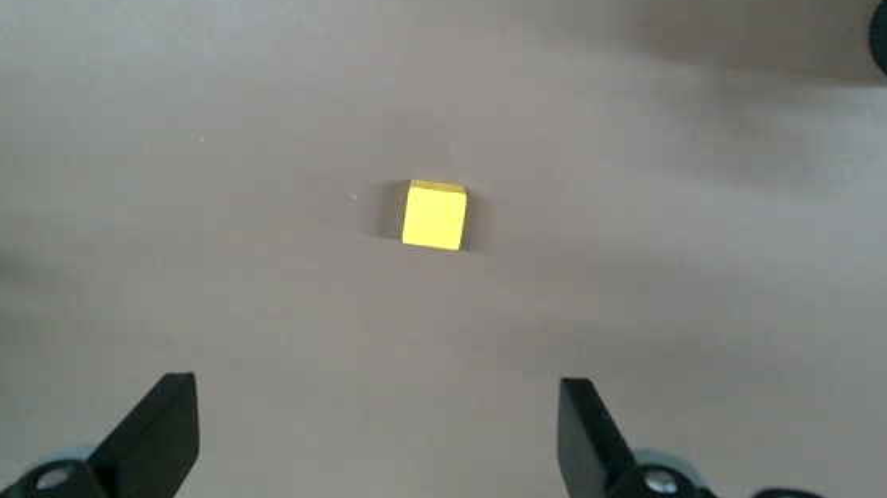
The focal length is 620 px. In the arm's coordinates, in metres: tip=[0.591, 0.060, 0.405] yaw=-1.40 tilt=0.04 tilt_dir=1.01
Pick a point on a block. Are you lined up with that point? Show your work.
Block: at (433, 215)
Where the gripper would land: (418, 200)
Offset right in the picture ≈ 0.012 m
Offset up in the picture ≈ -0.012 m
Picture right, in the arm's axes = (cos(yaw), sin(yaw)) = (cos(-1.40), sin(-1.40)) = (0.170, -0.985)
Picture up, in the arm's axes = (-sin(yaw), cos(yaw)) = (0.985, 0.170)
Move = offset right × picture right + offset up × picture up = 0.012 × (0.170, -0.985) + (-0.012) × (0.985, 0.170) = (-0.010, -0.014) m
New position = tip + move = (0.591, 0.060) + (-0.010, -0.014) = (0.581, 0.046) m
Distance to move = √((-0.010)² + (-0.014)²) = 0.017 m
Lined up (within 0.02 m)? 0.017 < 0.02, so yes
